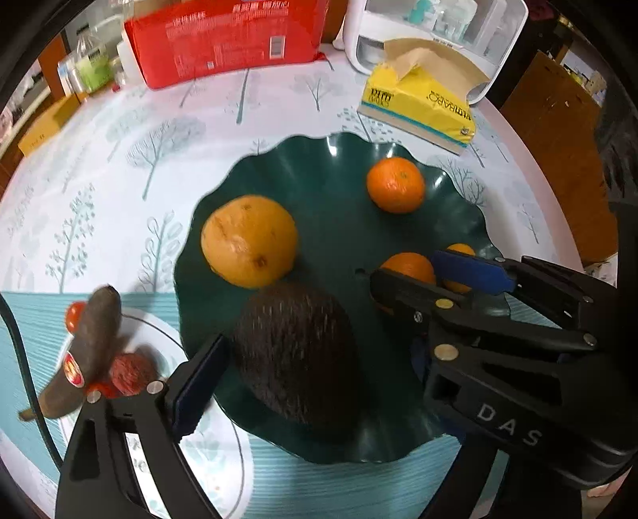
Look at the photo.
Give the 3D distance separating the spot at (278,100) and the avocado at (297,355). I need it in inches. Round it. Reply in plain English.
The spot at (278,100) and the avocado at (297,355) sit about 11 in from each other.
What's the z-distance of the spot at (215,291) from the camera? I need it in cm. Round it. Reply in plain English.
The spot at (215,291) appears at a camera distance of 14 cm.
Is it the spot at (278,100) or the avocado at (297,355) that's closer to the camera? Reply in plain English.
Comparing how far the spot at (278,100) and the avocado at (297,355) are from the camera, the nearer is the avocado at (297,355).
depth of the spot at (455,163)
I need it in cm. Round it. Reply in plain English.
The camera sees the spot at (455,163) at a depth of 23 cm.
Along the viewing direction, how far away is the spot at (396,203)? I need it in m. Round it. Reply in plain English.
The distance from the camera to the spot at (396,203) is 0.17 m.
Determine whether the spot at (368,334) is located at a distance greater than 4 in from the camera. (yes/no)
Yes.
